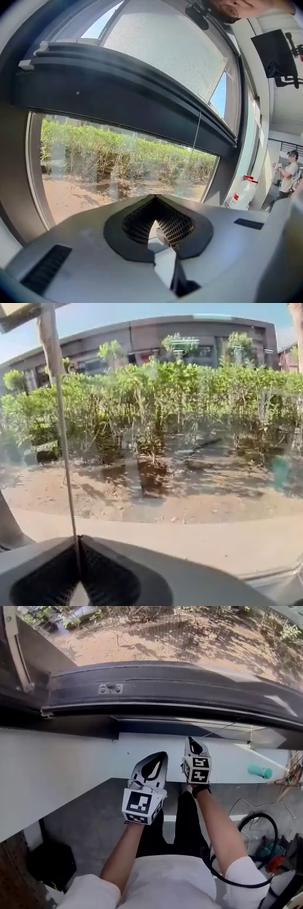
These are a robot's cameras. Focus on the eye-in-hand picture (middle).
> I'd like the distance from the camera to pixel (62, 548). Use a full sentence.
The z-distance from the camera to pixel (62, 548) is 7.6 centimetres.
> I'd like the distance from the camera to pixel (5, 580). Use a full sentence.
The z-distance from the camera to pixel (5, 580) is 3.1 centimetres.
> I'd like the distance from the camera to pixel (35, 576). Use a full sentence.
The z-distance from the camera to pixel (35, 576) is 4.5 centimetres.
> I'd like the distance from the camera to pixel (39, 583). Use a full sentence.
The z-distance from the camera to pixel (39, 583) is 4.6 centimetres.
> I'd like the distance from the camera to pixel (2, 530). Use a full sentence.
The z-distance from the camera to pixel (2, 530) is 32.9 centimetres.
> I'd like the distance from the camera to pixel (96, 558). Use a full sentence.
The z-distance from the camera to pixel (96, 558) is 7.8 centimetres.
